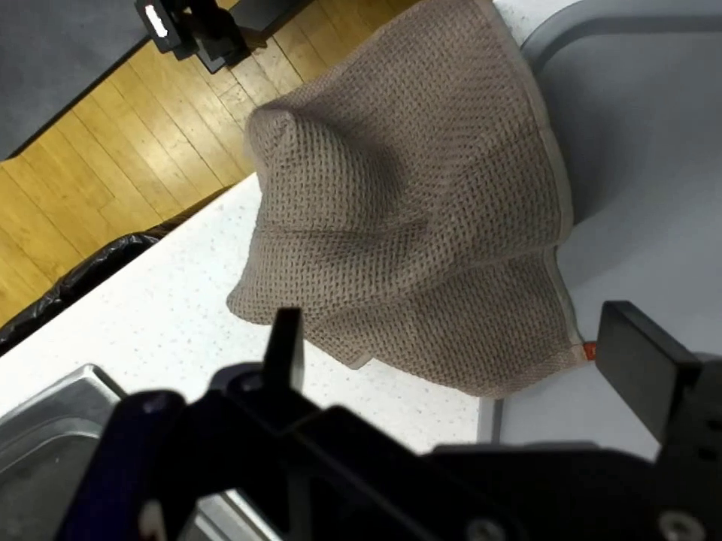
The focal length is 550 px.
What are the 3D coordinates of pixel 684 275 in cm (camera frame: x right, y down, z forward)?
(21.9, 0.3, 37.8)

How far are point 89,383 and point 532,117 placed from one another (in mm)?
380

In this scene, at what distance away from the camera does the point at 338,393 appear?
427 millimetres

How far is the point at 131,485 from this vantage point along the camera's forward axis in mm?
85

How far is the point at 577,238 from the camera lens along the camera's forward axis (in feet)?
1.220

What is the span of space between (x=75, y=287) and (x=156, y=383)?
45.0cm

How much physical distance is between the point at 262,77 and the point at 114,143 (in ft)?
1.223

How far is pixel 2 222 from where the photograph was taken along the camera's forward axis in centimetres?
130.1

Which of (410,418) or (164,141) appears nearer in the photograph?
(410,418)

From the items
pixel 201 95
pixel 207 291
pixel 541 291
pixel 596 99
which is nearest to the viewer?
pixel 596 99

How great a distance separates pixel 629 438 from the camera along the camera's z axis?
42.7 cm

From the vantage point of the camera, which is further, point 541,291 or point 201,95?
point 201,95

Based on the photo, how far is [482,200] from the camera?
301 mm

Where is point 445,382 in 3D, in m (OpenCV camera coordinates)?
(0.057, 0.076, 0.375)

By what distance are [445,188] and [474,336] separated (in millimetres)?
107

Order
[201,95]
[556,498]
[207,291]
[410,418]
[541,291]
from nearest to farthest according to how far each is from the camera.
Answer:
1. [556,498]
2. [541,291]
3. [207,291]
4. [410,418]
5. [201,95]

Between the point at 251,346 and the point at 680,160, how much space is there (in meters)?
0.319

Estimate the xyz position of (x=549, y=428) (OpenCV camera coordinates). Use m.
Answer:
(0.144, 0.121, 0.426)

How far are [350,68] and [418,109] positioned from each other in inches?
2.14

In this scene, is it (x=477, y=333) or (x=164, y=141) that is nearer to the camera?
(x=477, y=333)

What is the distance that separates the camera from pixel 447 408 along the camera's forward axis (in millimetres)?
427

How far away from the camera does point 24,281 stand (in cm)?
135.6

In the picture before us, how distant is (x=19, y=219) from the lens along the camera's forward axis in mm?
1297
